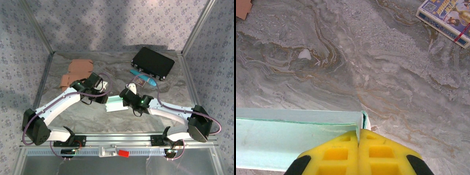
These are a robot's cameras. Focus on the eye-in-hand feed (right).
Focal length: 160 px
Determine, in the wrist camera frame, whether the TCP must shift up or down to point straight at the card pack near <449, 14>. Up, in the image.
how far forward must the claw go to be level with the card pack near <449, 14>
Report lengths in centimetres. Approx. 16.6 cm.
What lateral correction lines the TCP up with the card pack near <449, 14>, in centimetres? 13.1 cm right, approximately.
